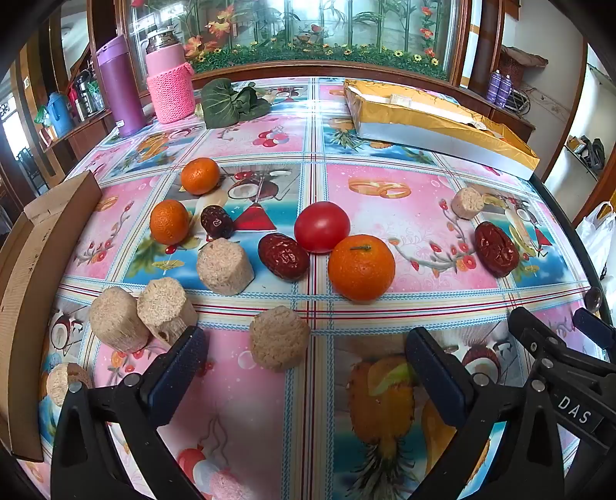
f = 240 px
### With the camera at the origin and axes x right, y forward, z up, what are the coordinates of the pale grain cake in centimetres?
(-1.2, 9.7, -3.4)

